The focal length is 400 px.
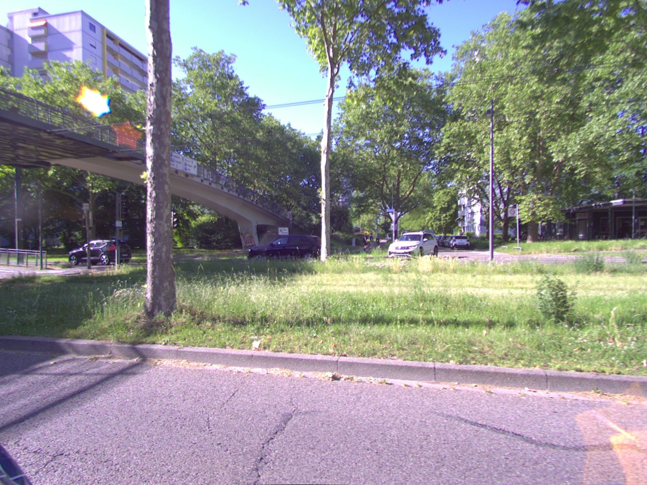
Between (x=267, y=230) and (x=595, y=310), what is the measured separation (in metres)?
46.1

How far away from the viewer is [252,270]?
15576 mm

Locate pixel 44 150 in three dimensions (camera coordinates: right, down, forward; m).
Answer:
(-11.12, -3.57, 15.55)

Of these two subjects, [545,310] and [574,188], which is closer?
[545,310]

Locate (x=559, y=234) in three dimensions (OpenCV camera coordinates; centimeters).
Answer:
(2910, -98, 5127)

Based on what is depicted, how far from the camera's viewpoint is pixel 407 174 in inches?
2328

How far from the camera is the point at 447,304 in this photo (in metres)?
6.99

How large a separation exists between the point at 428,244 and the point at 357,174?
20939 mm

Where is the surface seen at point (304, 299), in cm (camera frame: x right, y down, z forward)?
(-35, 98, 711)

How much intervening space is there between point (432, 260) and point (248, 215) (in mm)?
28754

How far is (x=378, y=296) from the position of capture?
7891 mm

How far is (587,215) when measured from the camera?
46.9m

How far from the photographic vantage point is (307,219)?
5114 cm

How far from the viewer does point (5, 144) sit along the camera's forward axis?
1468 centimetres

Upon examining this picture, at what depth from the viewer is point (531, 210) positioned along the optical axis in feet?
124

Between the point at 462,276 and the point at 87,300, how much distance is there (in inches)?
402

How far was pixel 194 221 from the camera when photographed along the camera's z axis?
56.6m

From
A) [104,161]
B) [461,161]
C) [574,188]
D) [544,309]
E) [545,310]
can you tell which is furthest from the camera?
[574,188]

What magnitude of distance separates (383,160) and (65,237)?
39077mm

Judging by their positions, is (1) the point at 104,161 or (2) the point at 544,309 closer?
(2) the point at 544,309

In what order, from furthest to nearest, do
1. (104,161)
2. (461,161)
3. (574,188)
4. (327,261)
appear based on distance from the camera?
(574,188), (461,161), (104,161), (327,261)

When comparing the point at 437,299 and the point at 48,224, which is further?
the point at 48,224

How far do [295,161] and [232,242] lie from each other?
1707 cm
